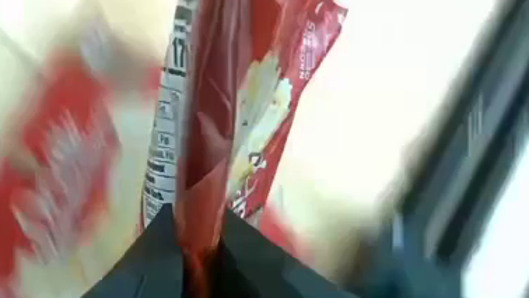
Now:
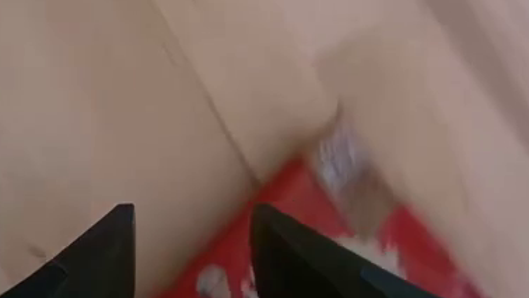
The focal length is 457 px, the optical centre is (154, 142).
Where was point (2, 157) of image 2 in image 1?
out of view
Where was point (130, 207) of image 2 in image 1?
on the gripper
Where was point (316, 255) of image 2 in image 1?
on the gripper
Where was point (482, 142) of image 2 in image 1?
hidden
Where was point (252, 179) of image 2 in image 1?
[43, 78]
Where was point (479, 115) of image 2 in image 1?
out of view
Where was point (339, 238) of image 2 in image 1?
[112, 104]
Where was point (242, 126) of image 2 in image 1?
[23, 39]
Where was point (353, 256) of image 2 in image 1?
on the gripper
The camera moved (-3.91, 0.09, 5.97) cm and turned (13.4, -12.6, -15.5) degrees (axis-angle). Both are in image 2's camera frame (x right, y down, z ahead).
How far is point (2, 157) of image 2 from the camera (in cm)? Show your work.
In image 1: out of view, so can't triangulate
Depth by eye ~ 15.2 cm
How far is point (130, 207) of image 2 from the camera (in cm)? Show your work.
In image 1: it moves with the camera, so can't triangulate
Depth by eye ~ 10.4 cm
